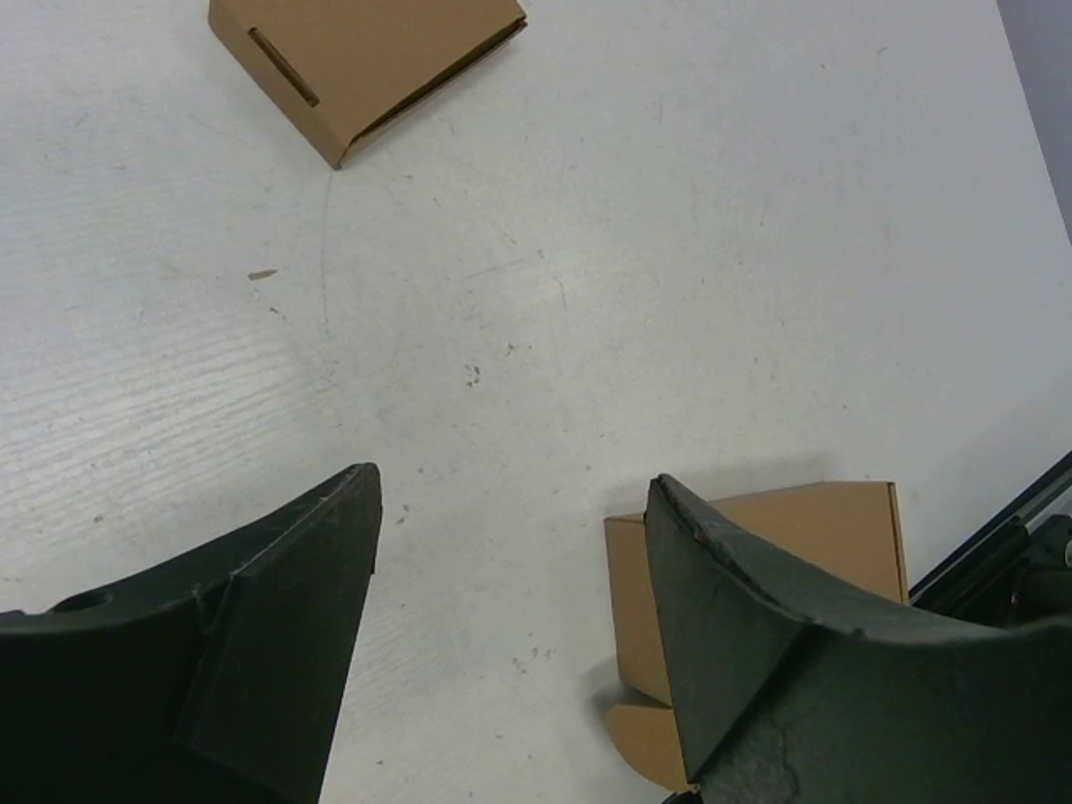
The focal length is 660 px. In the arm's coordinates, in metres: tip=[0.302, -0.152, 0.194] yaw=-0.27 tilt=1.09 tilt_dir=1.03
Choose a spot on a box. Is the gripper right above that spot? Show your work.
Box: pixel (840, 526)
Going straight down, the gripper lands at: (352, 491)
Offset right in the picture ≈ 0.274 m
Offset up in the picture ≈ -0.016 m
Picture right, in the arm's axes = (cos(yaw), sin(yaw)) = (cos(-0.27), sin(-0.27)) = (0.964, -0.267)
Picture up, in the arm's axes = (-sin(yaw), cos(yaw)) = (0.267, 0.964)
Move = offset right × picture right + offset up × picture up = 0.274 × (0.964, -0.267) + (-0.016) × (0.267, 0.964) = (0.260, -0.089) m
New position = tip + move = (0.302, -0.152) + (0.260, -0.089) = (0.562, -0.241) m
Distance to move = √(0.260² + (-0.089)²) = 0.275 m
Lined up (within 0.02 m)? 0.275 ≥ 0.02, so no
